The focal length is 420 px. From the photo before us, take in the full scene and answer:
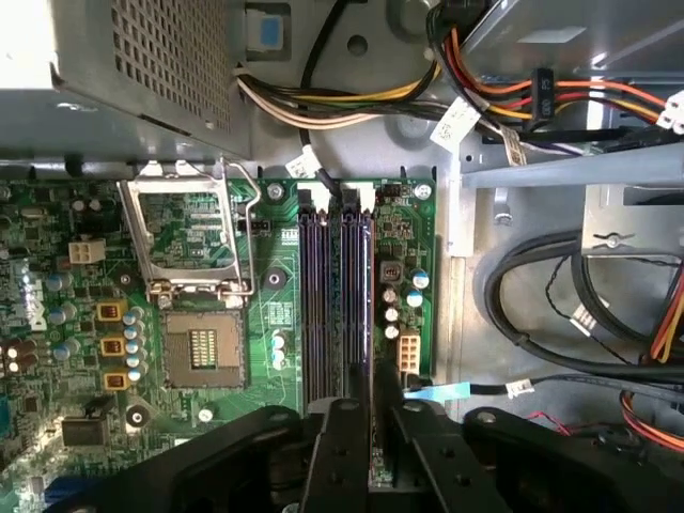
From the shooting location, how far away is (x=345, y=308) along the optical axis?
20.9 cm

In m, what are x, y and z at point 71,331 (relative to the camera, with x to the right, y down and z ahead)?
(-0.140, 0.036, 0.216)

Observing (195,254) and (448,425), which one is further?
(195,254)

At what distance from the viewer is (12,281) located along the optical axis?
0.210 meters

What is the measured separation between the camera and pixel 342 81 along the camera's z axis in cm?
20.7

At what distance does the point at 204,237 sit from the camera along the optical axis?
209 millimetres

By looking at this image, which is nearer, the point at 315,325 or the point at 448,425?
the point at 448,425

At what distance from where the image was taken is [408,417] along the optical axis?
114 millimetres

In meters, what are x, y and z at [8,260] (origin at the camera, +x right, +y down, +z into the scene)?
(-0.167, -0.001, 0.208)

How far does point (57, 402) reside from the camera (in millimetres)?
222

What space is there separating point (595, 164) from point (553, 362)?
0.498ft

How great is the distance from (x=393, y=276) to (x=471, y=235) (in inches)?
1.85

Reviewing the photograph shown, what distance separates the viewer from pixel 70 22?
0.065 metres

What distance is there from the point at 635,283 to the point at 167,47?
252 millimetres

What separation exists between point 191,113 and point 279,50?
101 mm

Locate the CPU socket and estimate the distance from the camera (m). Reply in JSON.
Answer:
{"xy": [199, 346], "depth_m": 0.218}

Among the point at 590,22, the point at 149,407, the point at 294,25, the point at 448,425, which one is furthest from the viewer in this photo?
the point at 149,407

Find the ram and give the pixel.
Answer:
(370,353)

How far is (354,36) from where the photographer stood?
205 mm
